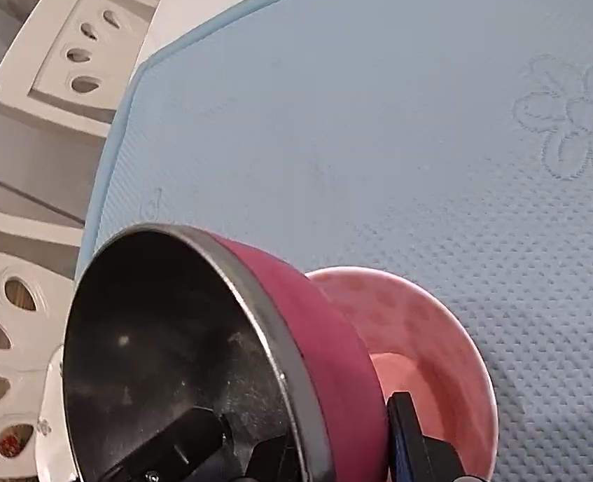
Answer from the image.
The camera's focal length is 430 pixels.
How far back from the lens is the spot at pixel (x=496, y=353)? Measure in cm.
About 18.1 cm.
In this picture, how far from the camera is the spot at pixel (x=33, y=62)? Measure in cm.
Looks like 51.2 cm.
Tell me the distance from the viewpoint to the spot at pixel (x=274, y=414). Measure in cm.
Approximately 14.8 cm.
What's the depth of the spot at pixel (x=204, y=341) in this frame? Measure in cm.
It's about 15.8 cm away.
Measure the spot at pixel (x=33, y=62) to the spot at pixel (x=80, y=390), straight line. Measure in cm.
Straight line: 57.6 cm.
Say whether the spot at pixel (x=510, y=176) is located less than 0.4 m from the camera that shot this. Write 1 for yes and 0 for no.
1
